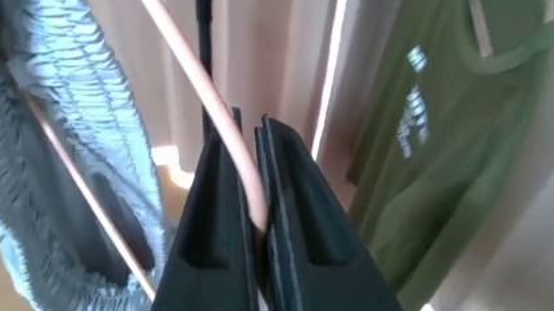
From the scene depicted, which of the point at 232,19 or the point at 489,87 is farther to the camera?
the point at 232,19

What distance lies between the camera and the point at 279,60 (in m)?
0.815

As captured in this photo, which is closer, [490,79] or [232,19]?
[490,79]

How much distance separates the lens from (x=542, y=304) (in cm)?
100.2

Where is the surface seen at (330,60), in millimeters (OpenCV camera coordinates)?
(89, -162, 758)

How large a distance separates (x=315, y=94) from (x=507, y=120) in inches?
21.60

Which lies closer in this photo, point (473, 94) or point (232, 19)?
point (473, 94)

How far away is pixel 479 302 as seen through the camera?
3.634ft

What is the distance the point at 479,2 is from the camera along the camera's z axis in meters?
0.401

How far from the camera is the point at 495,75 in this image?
1.070 ft

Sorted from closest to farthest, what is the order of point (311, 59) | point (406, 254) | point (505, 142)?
point (505, 142) → point (406, 254) → point (311, 59)

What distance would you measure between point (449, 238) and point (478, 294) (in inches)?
33.93

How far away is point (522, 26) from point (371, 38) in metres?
0.398

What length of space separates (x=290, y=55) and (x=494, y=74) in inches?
19.63

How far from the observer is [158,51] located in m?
1.026

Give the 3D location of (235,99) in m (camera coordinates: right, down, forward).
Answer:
(-0.093, -0.124, 0.960)

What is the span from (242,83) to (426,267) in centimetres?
60.9

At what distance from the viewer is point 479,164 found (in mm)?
319

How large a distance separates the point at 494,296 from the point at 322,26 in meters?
0.765

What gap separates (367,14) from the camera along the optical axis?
0.668 meters

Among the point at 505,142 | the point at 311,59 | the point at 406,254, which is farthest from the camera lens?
the point at 311,59

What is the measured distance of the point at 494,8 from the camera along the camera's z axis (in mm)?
365

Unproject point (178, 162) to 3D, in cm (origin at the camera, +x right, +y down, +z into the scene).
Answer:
(-31.0, 2.1, 133.7)
